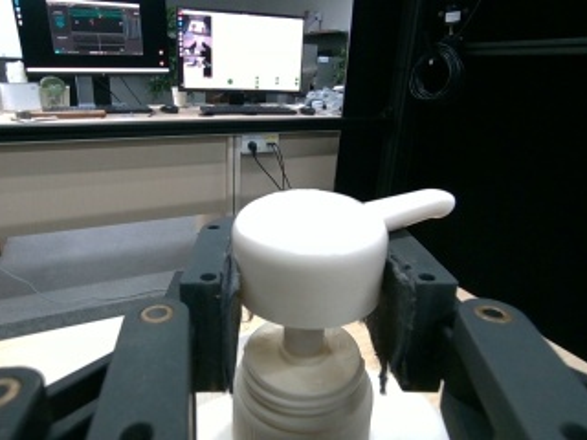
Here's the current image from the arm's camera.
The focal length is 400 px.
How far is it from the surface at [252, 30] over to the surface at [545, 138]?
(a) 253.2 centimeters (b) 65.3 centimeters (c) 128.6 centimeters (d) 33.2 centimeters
c
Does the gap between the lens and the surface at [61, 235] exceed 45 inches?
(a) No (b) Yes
b
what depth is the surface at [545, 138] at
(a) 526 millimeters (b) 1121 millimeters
b
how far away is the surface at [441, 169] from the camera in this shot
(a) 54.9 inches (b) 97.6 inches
a
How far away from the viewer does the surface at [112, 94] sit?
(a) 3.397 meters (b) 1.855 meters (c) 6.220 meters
b
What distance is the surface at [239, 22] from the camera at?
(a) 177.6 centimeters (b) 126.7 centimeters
a
